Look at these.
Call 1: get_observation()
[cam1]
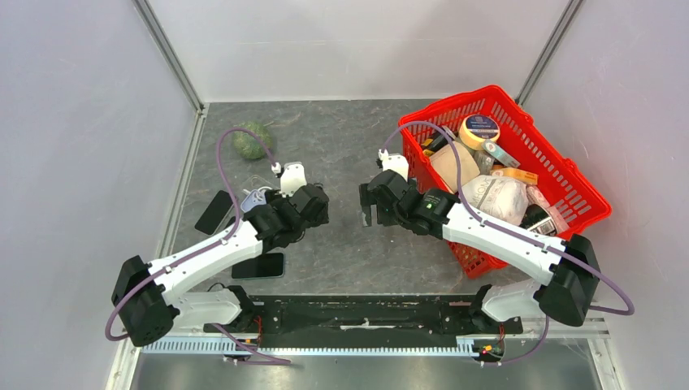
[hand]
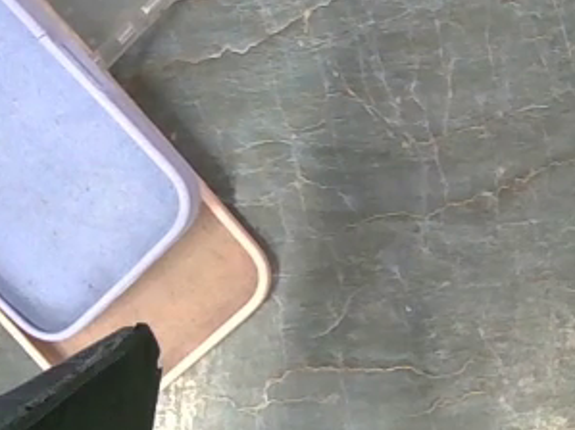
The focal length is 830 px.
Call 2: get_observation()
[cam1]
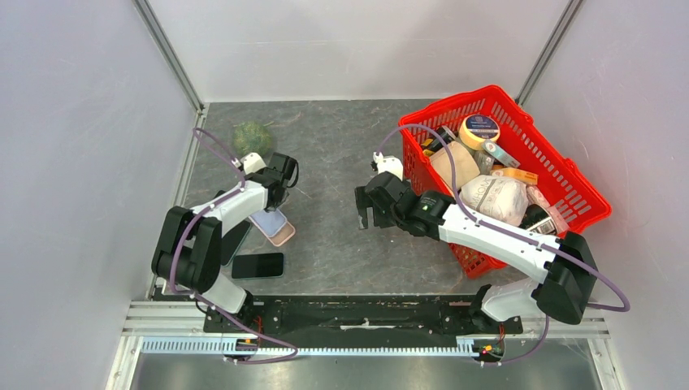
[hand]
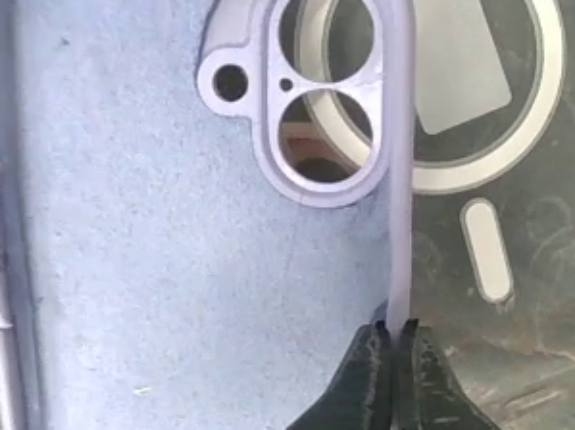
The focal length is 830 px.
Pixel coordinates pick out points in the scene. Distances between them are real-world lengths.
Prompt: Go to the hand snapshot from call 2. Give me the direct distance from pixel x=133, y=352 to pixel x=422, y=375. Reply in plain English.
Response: Close to 0.073 m.

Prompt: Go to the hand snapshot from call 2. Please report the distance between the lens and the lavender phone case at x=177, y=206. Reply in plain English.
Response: Roughly 0.159 m.

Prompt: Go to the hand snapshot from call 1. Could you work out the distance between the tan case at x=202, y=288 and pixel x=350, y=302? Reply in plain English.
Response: ~0.048 m

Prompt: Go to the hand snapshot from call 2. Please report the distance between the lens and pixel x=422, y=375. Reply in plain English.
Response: Roughly 0.114 m from the viewpoint.

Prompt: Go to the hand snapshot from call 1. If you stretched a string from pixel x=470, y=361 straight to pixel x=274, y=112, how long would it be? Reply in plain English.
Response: Close to 0.105 m.

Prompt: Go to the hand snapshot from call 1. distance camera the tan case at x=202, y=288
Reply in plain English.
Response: Its depth is about 0.276 m.

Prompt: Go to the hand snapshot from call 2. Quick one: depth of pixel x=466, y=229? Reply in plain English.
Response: Around 0.177 m.

